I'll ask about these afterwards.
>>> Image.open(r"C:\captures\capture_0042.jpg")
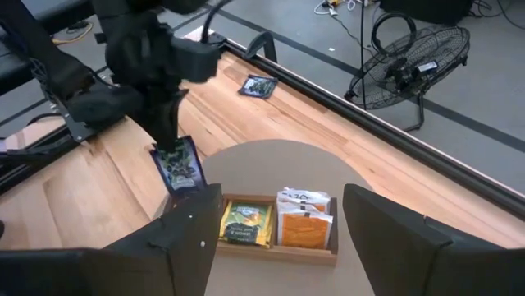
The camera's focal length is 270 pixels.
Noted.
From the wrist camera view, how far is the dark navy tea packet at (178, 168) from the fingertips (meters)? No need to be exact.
0.26

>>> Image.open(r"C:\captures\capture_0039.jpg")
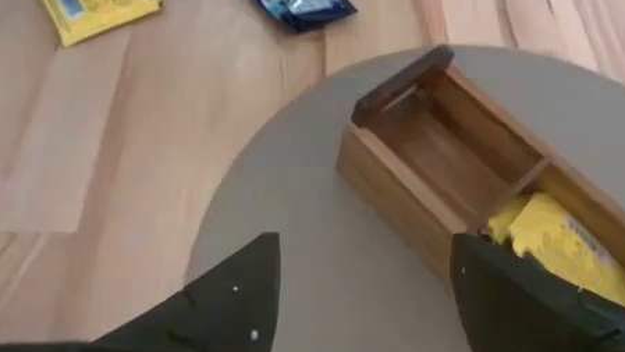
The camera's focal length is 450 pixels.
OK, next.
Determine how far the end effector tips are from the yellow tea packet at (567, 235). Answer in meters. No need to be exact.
0.15

